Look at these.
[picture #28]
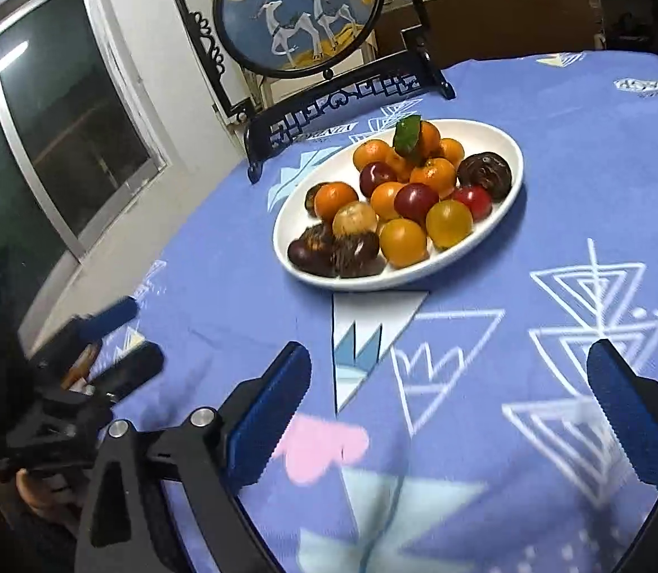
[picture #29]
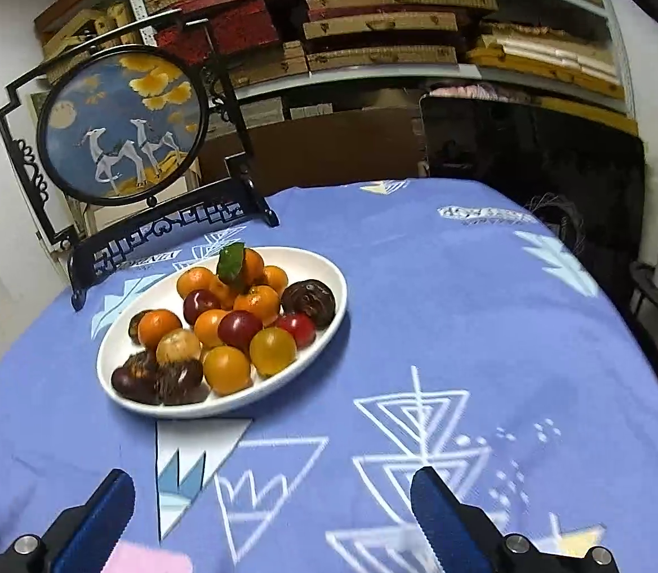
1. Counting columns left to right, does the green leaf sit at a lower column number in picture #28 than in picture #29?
no
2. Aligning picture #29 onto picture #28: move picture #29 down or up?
up
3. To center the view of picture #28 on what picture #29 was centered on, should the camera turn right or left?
right
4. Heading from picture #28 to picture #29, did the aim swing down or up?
up
